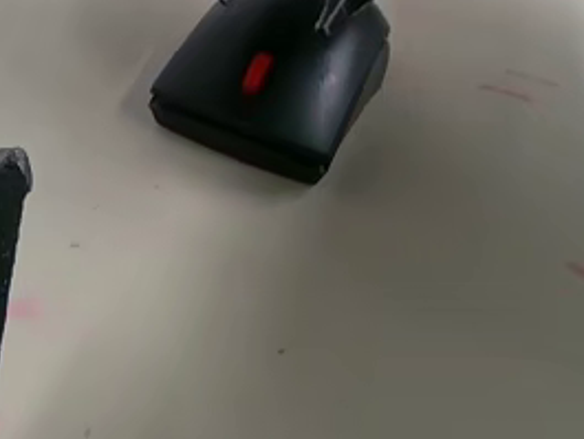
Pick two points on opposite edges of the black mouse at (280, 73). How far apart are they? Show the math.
True size ≈ 5.7 cm
Endpoints: (202, 24), (353, 119)
Apparent size = √((353 − 202)² + (119 − 24)²) = 178 px
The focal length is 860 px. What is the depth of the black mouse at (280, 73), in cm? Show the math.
Distance from the camera = focal length × true size ÷ apparent size = 860 × 5.7 ÷ 178 = 27.5 cm
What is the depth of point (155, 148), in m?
0.254
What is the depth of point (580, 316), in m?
0.228
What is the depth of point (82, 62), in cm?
28.6
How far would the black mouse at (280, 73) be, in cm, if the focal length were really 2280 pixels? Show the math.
Distance from the camera = focal length × true size ÷ apparent size = 2280 × 5.7 ÷ 178 = 73.0 cm
